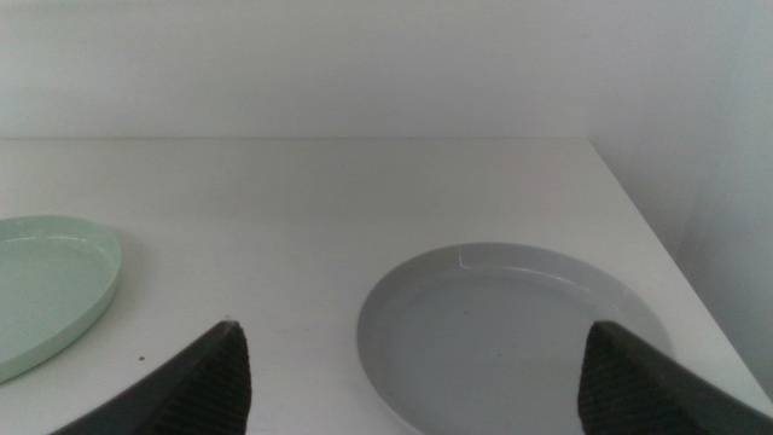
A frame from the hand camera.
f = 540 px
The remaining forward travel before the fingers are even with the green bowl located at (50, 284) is 0.25 m.
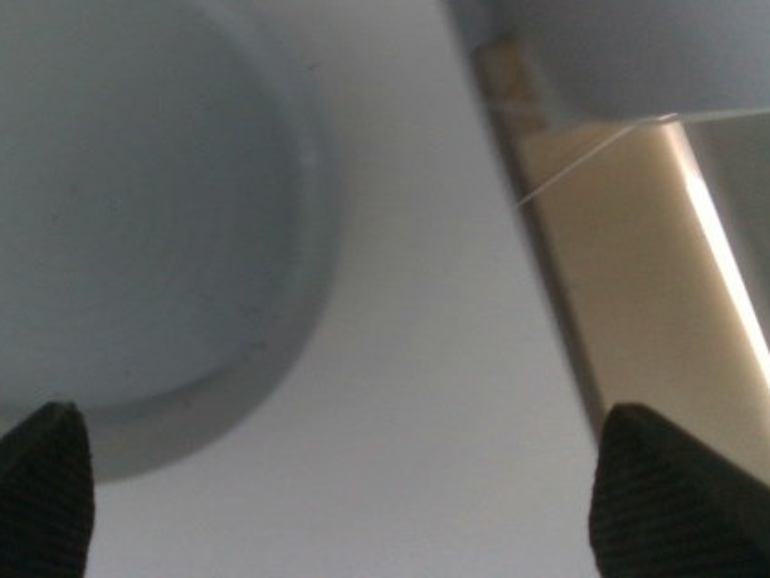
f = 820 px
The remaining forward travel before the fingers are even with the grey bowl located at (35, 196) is 0.16 m.
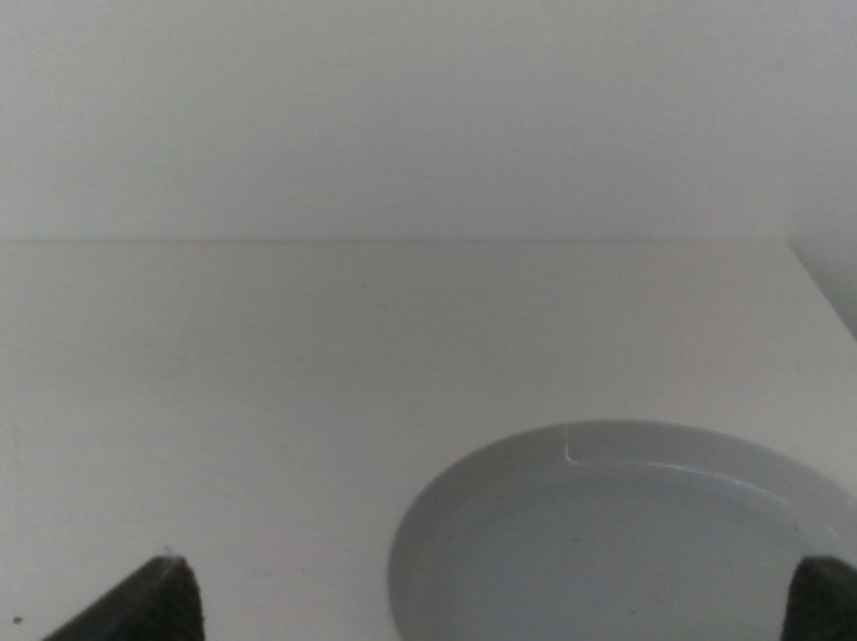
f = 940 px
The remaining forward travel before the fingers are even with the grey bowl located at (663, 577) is 0.21 m.
